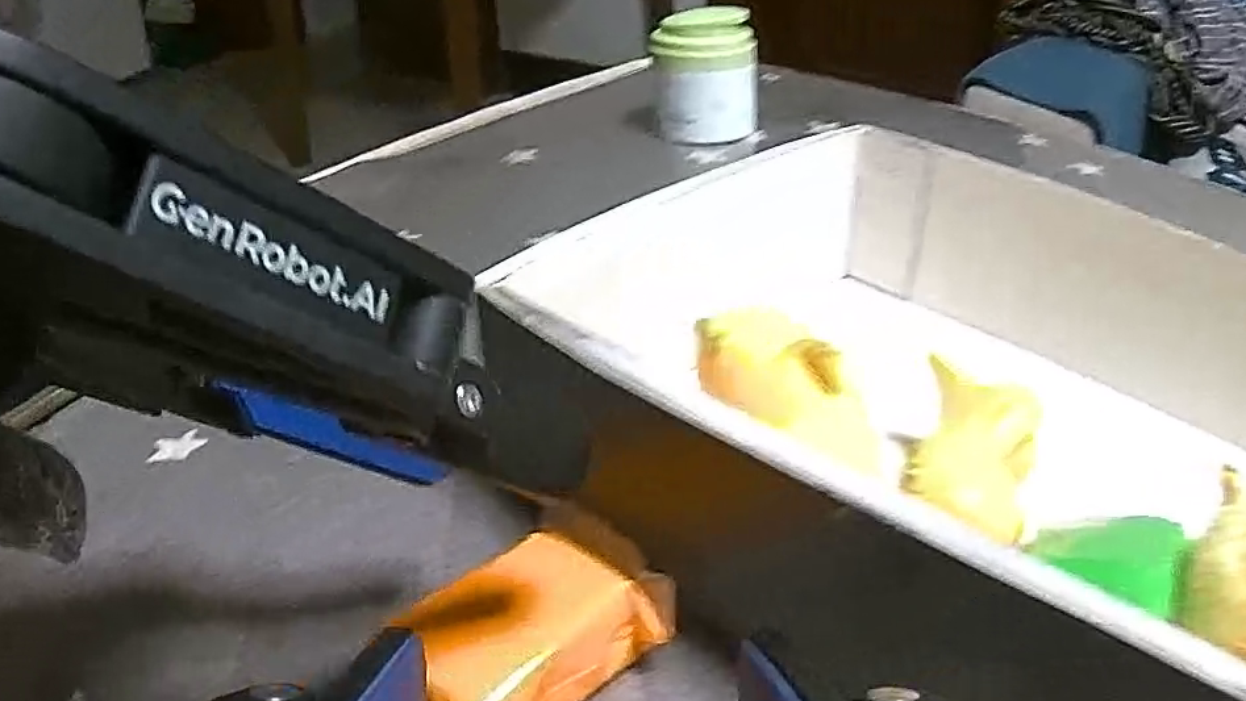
**Question:** If a divider were set up midway between the green-lidded jar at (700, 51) and the yellow plush duck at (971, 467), which compartment would the yellow plush duck end up in, from the camera's view: right or left? Answer in JSON.
**Answer:** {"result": "right"}

**Question:** Which direction, right or left, in the image should the green-lidded jar be carried to place it onto the yellow plush duck? Answer in JSON.
**Answer:** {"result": "right"}

**Question:** Measuring in pixels up from the bottom edge of the photo, is the green-lidded jar at a lesser height than the yellow plush duck? Answer in JSON.
**Answer:** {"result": "no"}

